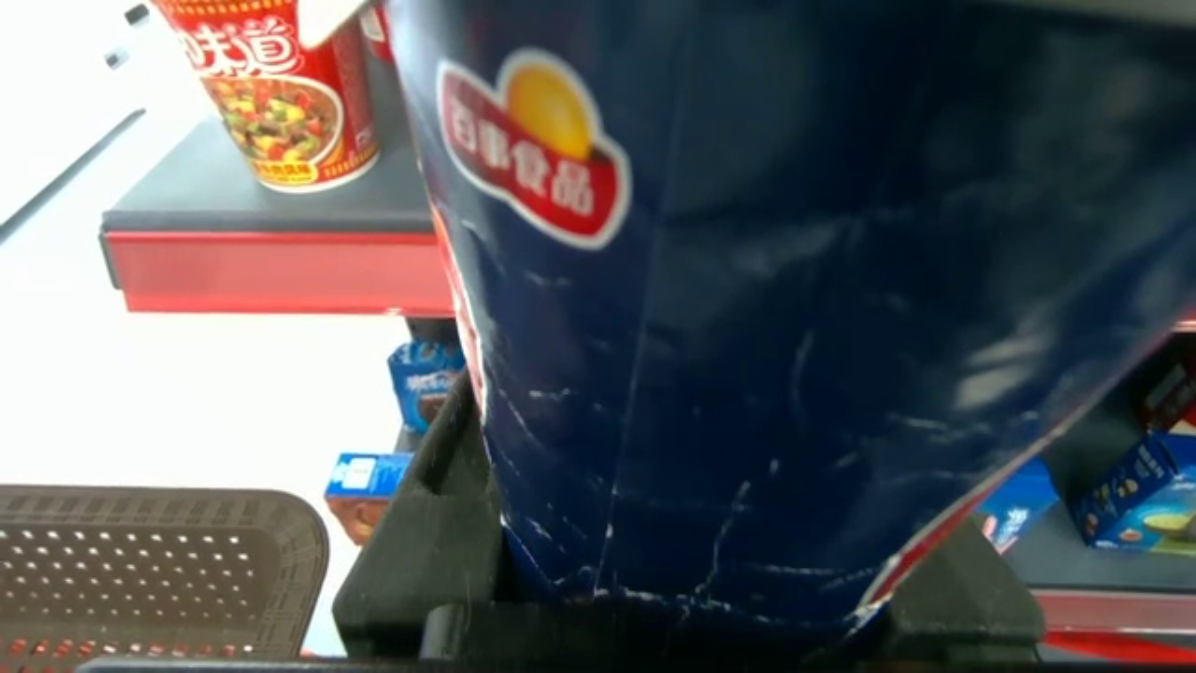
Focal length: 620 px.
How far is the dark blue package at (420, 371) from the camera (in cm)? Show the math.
True size: about 7.7 cm
Endpoints: (400, 407), (437, 344)
Size in pixels = sqrt((437 - 400)^2 + (407 - 344)^2) = 73 px
Distance = focal length * true size / size in pixels = 620 * 7.7 / 73 = 65.4 cm
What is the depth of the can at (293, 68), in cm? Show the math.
True size: about 6.9 cm
Endpoints: (219, 109), (357, 34)
Size in pixels = sqrt((357 - 219)^2 + (109 - 34)^2) = 157 px
Distance = focal length * true size / size in pixels = 620 * 6.9 / 157 = 27.2 cm
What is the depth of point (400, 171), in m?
0.31
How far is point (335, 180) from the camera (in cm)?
30.0
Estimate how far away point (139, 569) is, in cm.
25.6
